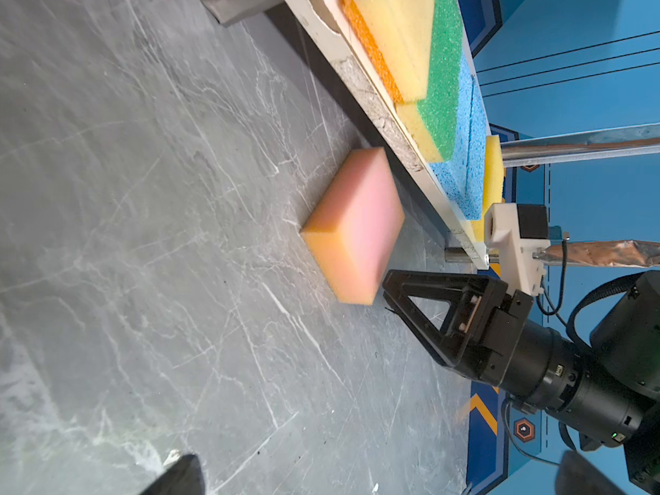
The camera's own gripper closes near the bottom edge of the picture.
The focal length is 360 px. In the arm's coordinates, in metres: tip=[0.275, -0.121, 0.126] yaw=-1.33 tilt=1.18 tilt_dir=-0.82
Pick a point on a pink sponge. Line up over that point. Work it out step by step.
Pink sponge: at (349, 234)
Going straight down, the gripper lands at: (111, 406)
Error right in the picture ≈ 0.130 m
Error up in the picture ≈ 0.072 m
Picture right, in the arm's axes = (cos(yaw), sin(yaw)) = (cos(-1.33), sin(-1.33)) = (0.238, -0.971)
Picture up, in the arm's axes = (-sin(yaw), cos(yaw)) = (0.971, 0.238)
Move = error right * picture right + error up * picture up = 0.130 * (0.238, -0.971) + 0.072 * (0.971, 0.238) = (0.101, -0.109) m
New position = tip + move = (0.275, -0.121) + (0.101, -0.109) = (0.376, -0.230) m
Distance to move = sqrt(0.101^2 + (-0.109)^2) = 0.149 m
Lined up to begin with (within 0.02 m)? 0.149 >= 0.02, so no
